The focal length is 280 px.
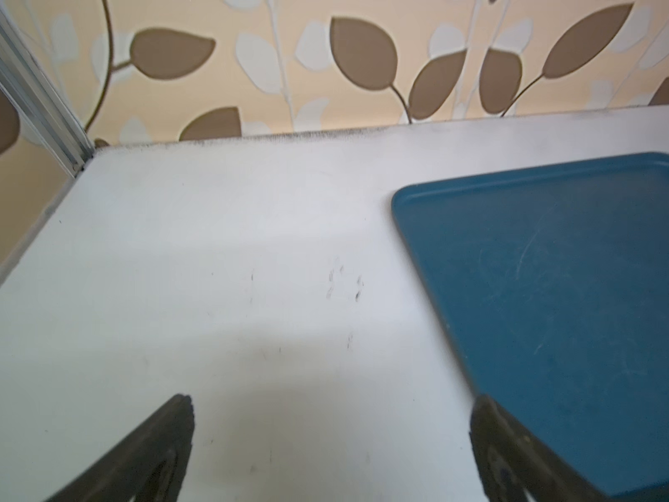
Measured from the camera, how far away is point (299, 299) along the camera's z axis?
0.236 meters

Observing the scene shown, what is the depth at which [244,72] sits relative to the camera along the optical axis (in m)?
0.376

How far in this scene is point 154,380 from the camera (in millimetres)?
197

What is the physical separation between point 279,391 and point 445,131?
15.27 inches

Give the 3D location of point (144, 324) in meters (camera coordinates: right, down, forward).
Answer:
(-0.153, 0.056, 0.223)

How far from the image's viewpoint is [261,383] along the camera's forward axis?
19.6 cm

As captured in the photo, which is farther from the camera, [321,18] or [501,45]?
[501,45]

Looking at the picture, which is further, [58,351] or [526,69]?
[526,69]

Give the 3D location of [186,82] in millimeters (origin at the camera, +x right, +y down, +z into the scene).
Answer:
(-200, -213, 373)

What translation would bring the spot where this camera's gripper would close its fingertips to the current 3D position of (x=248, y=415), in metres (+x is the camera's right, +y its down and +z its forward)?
(-0.056, 0.051, 0.088)

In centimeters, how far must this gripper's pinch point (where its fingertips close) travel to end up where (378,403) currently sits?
10.7

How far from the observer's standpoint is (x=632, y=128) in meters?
0.415

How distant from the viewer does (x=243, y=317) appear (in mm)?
227

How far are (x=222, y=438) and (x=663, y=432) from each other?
0.272 metres

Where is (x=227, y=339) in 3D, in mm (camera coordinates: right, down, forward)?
(-83, 64, 216)

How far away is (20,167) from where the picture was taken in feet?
1.054

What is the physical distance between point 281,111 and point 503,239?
1.103ft

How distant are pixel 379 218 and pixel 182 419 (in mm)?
244

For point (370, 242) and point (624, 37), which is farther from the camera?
point (624, 37)

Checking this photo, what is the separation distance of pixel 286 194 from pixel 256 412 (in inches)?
8.36

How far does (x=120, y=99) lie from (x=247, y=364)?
1.285ft

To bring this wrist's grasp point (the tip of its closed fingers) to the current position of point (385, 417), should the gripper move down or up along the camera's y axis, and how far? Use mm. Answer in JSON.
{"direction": "down", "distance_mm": 51}

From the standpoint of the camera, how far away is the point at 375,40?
0.374m

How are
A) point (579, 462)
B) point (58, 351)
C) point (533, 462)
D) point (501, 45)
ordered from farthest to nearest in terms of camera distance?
1. point (501, 45)
2. point (58, 351)
3. point (579, 462)
4. point (533, 462)

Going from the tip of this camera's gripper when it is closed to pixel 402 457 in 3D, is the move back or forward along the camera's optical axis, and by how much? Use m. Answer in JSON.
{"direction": "forward", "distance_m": 0.074}

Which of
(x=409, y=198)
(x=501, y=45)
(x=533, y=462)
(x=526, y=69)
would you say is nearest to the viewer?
(x=533, y=462)

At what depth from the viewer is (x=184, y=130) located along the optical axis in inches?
16.20
